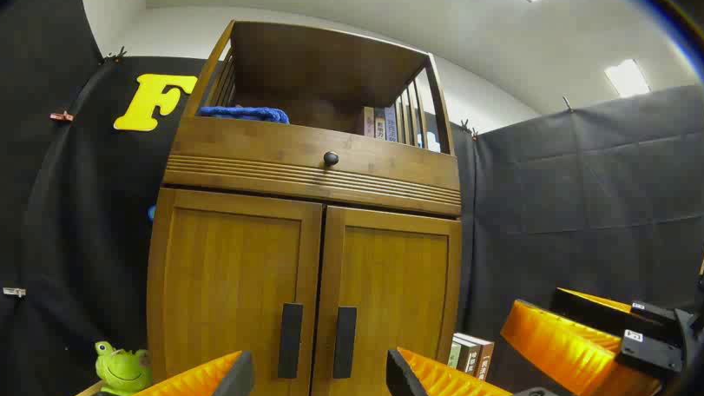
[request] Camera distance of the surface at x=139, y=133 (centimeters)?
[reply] 76.7cm
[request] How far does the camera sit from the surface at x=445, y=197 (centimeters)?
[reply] 54.2cm
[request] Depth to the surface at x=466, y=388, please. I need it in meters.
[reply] 0.084m
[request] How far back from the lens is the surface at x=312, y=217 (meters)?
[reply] 0.453m
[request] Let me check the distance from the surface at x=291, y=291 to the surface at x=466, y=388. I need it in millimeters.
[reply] 372mm
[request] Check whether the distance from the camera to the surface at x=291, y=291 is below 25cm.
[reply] nope
